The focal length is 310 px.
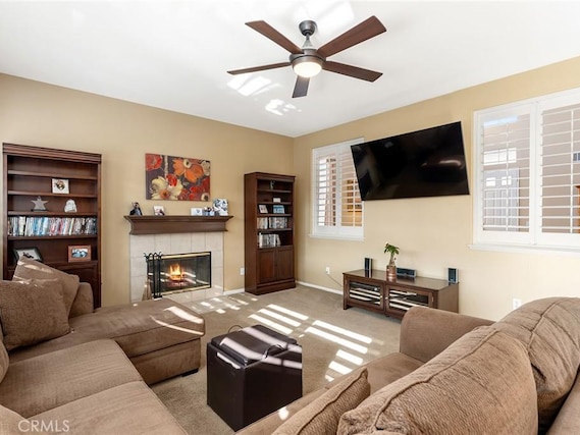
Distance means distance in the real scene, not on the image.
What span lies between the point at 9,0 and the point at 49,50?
682mm

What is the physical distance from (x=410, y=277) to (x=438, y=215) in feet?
2.87

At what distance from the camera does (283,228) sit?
17.9ft

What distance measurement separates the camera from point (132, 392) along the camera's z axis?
4.69 feet

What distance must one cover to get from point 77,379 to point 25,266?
49.7 inches

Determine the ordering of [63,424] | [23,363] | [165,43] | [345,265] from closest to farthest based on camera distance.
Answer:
[63,424] < [23,363] < [165,43] < [345,265]

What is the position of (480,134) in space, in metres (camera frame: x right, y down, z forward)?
(2.21, -0.96, 3.57)

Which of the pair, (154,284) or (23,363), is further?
(154,284)

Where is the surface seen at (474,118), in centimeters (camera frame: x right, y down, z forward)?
(215, -116, 360)

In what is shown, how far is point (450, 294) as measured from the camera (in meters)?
3.54

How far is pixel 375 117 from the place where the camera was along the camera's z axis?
4.60 meters

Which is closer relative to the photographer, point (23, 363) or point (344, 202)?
point (23, 363)

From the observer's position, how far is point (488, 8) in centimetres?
231

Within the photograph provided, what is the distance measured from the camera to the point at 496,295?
3434 mm

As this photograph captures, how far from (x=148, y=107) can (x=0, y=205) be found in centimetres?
206

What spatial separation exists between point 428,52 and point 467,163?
142cm

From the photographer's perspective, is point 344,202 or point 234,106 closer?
point 234,106

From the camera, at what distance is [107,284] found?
153 inches

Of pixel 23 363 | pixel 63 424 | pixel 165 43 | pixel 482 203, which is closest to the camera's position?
pixel 63 424

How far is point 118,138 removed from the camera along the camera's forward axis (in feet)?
13.1

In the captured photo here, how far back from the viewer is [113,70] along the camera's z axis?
3239 millimetres

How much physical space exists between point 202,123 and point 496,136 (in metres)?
3.95

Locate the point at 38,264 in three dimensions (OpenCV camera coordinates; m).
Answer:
(-1.98, 0.37, 2.37)
